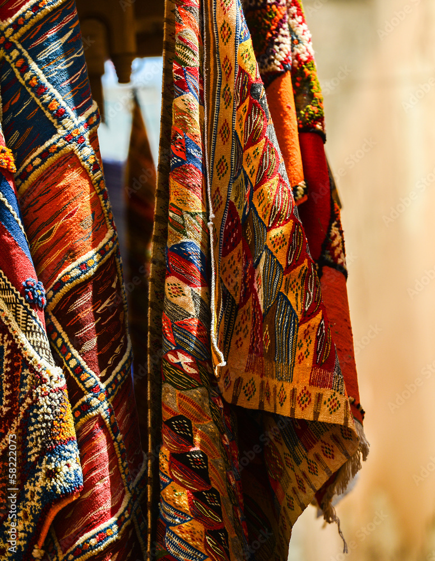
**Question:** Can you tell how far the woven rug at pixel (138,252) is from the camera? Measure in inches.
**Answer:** Approximately 65.6 inches.

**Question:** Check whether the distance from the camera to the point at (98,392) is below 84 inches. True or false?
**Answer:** true

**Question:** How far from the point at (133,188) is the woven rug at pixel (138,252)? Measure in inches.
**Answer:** roughly 6.8 inches

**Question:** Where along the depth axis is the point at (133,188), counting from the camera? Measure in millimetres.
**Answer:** About 1692 millimetres from the camera.

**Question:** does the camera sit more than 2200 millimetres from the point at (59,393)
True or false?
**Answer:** false

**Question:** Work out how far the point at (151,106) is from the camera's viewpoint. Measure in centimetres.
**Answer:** Somewhere near 175.4 centimetres.

